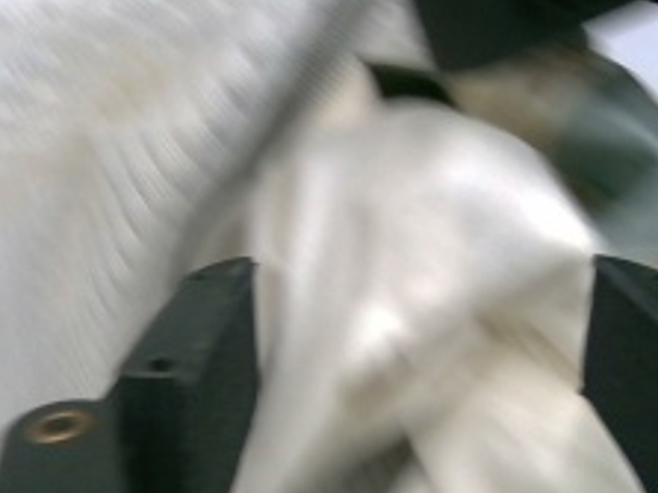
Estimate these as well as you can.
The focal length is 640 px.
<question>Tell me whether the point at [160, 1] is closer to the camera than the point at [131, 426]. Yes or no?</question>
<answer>No.</answer>
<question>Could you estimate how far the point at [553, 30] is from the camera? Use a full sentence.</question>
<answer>In this image, the depth of the point at [553, 30] is roughly 0.129 m.</answer>
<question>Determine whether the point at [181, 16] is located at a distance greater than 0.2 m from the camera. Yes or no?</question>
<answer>Yes.</answer>
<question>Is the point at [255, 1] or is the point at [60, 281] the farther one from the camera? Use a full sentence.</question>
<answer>Of the point at [255, 1] and the point at [60, 281], the camera is farther from the point at [255, 1].</answer>
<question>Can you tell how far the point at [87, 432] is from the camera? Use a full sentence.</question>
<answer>From the lens, the point at [87, 432] is about 0.065 m away.</answer>
